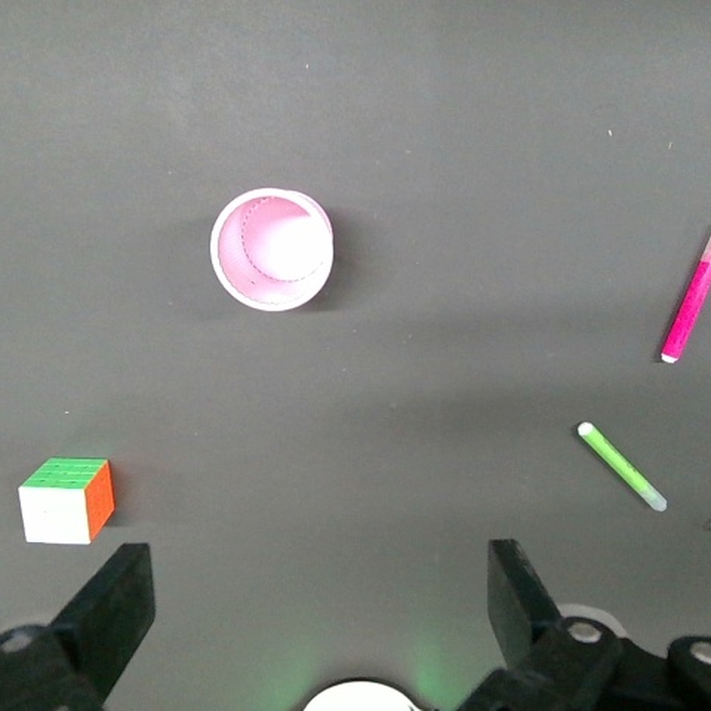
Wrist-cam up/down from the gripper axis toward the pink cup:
up
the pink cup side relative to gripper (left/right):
left
